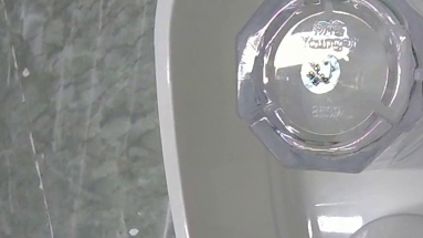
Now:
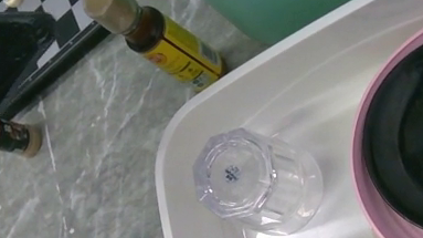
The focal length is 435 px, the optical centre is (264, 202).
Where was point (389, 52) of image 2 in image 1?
out of view
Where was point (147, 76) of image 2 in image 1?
out of view
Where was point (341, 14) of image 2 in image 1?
out of view
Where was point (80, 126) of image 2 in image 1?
out of view
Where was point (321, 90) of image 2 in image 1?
out of view
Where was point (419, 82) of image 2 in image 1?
out of view
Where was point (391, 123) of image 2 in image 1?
out of view
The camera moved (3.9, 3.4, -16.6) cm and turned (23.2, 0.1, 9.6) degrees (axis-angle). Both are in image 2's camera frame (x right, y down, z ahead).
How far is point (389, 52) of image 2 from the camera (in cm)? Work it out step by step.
Same point in image 1: out of view, so can't triangulate
Depth ~ 34.0 cm
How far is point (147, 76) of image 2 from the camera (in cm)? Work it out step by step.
Same point in image 1: out of view, so can't triangulate
Depth ~ 46.4 cm
